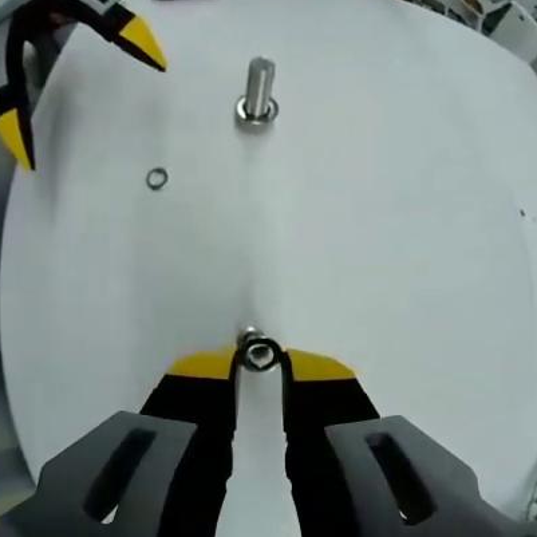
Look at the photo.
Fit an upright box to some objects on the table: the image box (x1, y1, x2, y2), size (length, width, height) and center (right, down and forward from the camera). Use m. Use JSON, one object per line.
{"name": "metal bolt", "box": [236, 56, 279, 125], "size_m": [0.033, 0.025, 0.066], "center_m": [-0.006, -0.129, 0.189]}

